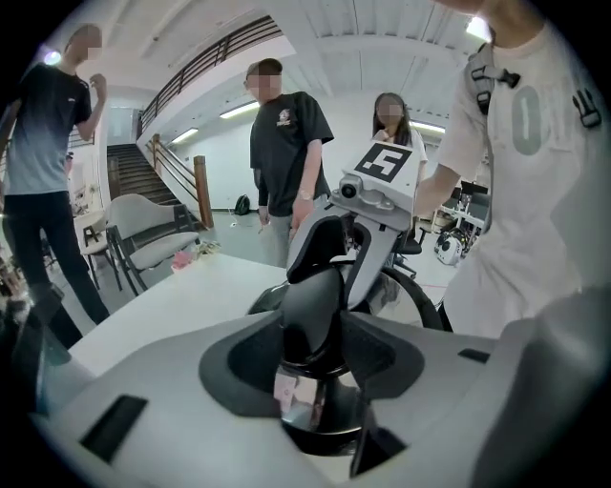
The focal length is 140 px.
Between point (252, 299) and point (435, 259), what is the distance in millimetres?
2748

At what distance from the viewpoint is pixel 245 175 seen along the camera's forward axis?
9.882 ft

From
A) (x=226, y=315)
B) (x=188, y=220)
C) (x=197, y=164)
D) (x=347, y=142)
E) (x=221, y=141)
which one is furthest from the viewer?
(x=221, y=141)

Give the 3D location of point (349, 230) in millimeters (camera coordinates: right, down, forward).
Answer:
(54, -17, 184)

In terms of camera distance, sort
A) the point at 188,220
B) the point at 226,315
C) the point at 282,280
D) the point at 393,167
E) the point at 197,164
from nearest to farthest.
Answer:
the point at 393,167 < the point at 226,315 < the point at 282,280 < the point at 188,220 < the point at 197,164

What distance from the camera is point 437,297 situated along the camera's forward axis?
1197mm

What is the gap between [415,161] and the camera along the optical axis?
0.120 m

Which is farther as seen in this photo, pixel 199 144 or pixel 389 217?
pixel 199 144

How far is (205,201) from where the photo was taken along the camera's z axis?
2112 millimetres

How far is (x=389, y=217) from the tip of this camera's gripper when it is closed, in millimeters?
115

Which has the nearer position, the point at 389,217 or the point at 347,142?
the point at 389,217

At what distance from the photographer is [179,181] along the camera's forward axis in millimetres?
2142

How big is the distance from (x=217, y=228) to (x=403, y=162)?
283.4cm

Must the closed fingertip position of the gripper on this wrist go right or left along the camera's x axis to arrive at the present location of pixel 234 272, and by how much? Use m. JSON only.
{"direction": "left", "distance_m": 0.220}

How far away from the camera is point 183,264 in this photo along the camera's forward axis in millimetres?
302

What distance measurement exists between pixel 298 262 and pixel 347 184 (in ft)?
0.335

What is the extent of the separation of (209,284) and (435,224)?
4.899 m

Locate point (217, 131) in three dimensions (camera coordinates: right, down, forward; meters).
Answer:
(-2.292, -2.822, 2.703)

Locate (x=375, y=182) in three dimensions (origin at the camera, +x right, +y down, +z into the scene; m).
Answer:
(0.071, -0.065, 0.139)

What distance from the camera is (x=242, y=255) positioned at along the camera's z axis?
151.7cm

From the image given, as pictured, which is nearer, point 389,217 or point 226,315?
point 389,217

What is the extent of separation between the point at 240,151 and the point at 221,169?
0.748 m

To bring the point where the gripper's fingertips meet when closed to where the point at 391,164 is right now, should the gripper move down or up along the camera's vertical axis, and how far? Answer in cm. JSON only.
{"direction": "up", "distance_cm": 14.0}

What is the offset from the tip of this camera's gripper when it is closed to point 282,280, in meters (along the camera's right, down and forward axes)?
(-0.077, 0.042, 0.250)

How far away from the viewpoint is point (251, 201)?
3.243 meters

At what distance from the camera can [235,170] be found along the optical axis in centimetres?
301.5

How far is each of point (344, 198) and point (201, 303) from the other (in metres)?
0.349
